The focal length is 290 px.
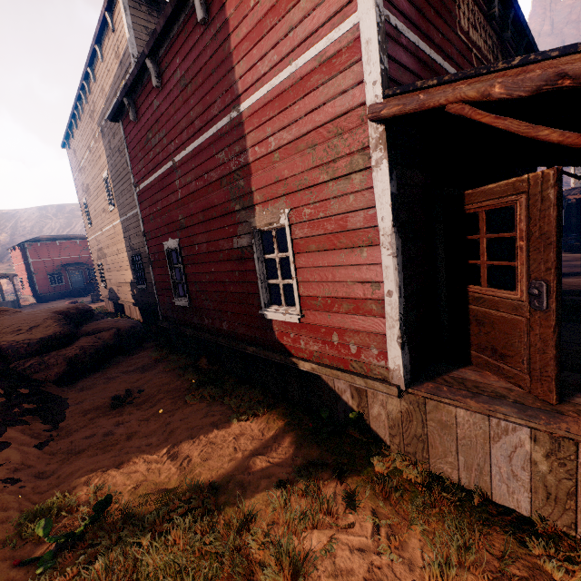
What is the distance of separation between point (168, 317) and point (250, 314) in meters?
4.47

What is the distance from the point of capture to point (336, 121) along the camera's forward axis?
3.40 m

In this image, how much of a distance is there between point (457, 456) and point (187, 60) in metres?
7.40

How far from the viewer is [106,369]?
8.49m

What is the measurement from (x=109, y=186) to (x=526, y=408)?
17144 mm

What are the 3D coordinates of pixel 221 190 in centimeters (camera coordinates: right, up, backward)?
(-129, 187, -541)

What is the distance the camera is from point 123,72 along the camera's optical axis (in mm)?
9789

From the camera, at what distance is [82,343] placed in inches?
333

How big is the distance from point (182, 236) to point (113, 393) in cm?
400

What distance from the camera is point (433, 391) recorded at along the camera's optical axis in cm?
330

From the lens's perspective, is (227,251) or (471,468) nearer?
(471,468)

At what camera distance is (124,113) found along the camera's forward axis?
8031 mm

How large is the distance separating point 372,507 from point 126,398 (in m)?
5.52

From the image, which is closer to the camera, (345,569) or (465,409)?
(345,569)

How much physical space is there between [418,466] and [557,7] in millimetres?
124902

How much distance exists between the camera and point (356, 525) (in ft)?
9.41

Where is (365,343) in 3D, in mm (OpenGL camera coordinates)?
(958, -679, -3717)

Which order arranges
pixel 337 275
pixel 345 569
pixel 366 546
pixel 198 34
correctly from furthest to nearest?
1. pixel 198 34
2. pixel 337 275
3. pixel 366 546
4. pixel 345 569

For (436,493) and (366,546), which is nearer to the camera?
(366,546)

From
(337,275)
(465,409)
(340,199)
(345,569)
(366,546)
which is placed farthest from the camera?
(337,275)

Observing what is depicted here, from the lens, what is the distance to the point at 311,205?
12.8ft

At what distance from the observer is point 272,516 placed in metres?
3.08

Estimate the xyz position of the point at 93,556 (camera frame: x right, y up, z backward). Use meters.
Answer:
(-1.96, -2.66, -2.90)
